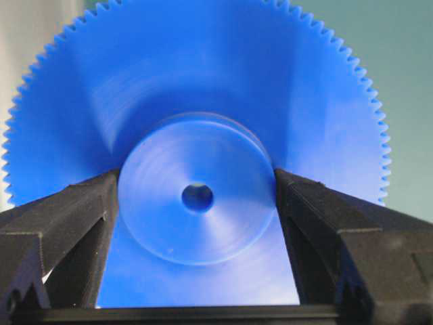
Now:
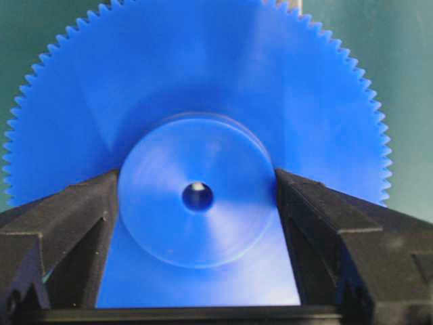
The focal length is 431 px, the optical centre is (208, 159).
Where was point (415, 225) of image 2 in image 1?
on the gripper
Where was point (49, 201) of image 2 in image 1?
on the gripper
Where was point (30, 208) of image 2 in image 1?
on the gripper
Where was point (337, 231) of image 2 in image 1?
on the gripper
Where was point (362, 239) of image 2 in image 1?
on the gripper
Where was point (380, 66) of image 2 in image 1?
out of view
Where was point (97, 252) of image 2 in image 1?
on the gripper
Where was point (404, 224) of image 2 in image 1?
on the gripper
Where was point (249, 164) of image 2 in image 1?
moved
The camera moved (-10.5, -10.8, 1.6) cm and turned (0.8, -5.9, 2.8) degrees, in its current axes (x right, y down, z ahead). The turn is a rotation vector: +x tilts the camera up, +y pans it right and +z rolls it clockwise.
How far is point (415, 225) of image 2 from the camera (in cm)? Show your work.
Same point in image 1: it moves with the camera, so can't triangulate
Depth ~ 10.2 cm
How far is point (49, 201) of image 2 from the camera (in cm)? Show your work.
Same point in image 1: it moves with the camera, so can't triangulate
Depth ~ 12.2 cm
